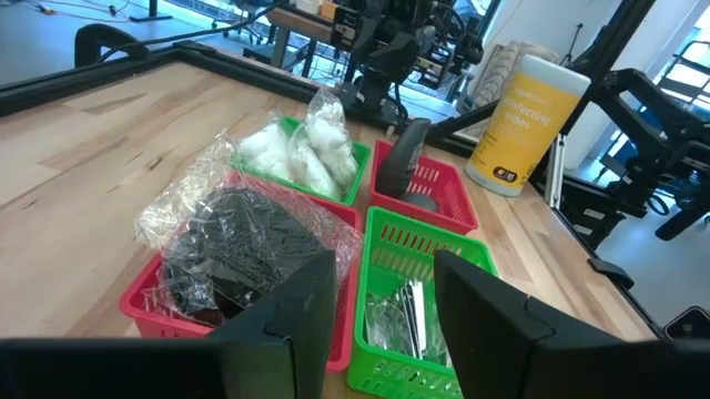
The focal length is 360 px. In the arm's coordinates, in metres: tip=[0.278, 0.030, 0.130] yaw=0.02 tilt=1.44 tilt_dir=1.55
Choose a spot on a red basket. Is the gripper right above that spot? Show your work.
Red basket: at (437, 182)
Where the gripper would land: below the picture
Error right in the picture ≈ 0.129 m
Error up in the picture ≈ 0.348 m
Picture right, in the arm's axes = (cos(yaw), sin(yaw)) = (cos(0.02), sin(0.02)) = (1.000, 0.020)
Picture up, in the arm's axes = (-sin(yaw), cos(yaw)) = (-0.020, 1.000)
Move = error right × picture right + error up × picture up = 0.129 × (1.000, 0.020) + 0.348 × (-0.020, 1.000) = (0.122, 0.351) m
Goal = tip + move = (0.278, 0.030) + (0.122, 0.351) = (0.400, 0.381) m
Length of the move = √(0.122² + 0.351²) = 0.372 m
Lined up (within 0.02 m)? 0.372 ≥ 0.02, so no
